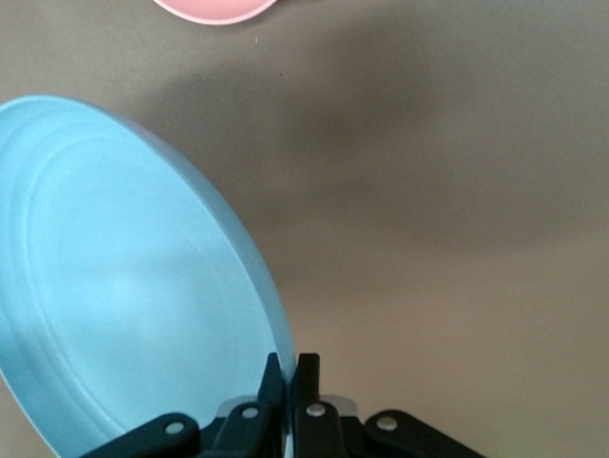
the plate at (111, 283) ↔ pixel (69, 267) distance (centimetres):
2
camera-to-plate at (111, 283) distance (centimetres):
20
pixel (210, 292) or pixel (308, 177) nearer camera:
pixel (210, 292)
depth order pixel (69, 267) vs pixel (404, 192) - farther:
pixel (404, 192)
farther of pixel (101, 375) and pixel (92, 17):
pixel (92, 17)
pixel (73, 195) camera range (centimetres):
18
